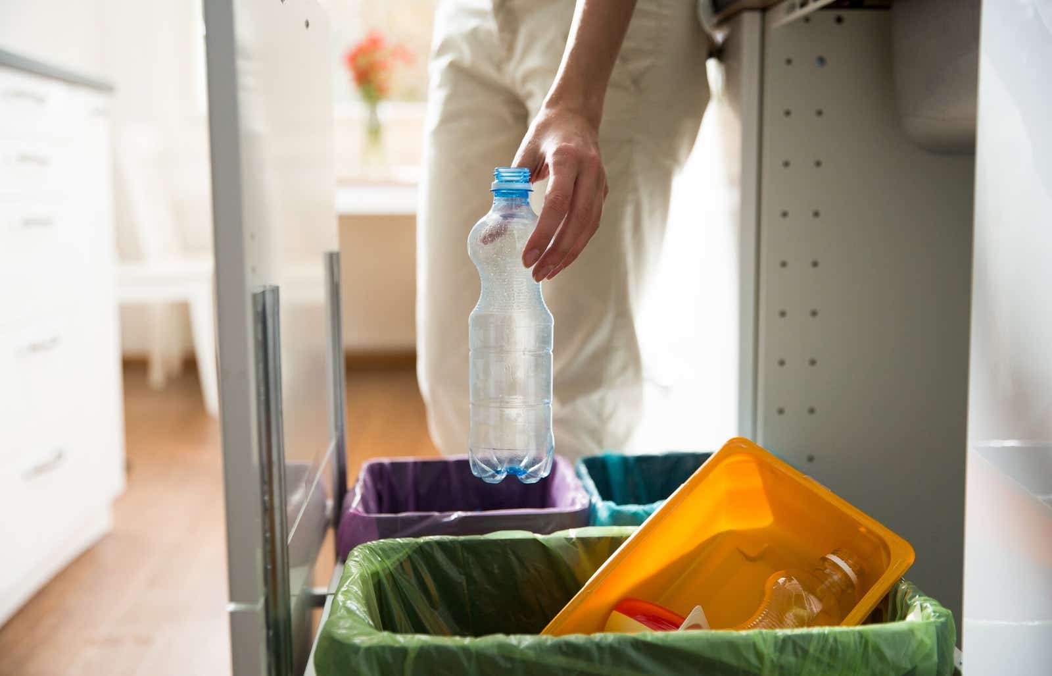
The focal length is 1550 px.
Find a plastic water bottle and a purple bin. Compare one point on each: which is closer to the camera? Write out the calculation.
Plastic water bottle: at (508, 343), depth ≈ 110.1 cm
Purple bin: at (455, 501), depth ≈ 125.0 cm
Compare the depths: 110.1 < 125.0
Answer: plastic water bottle
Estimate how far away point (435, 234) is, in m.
1.250
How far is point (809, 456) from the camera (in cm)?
120.6
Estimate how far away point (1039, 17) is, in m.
0.797
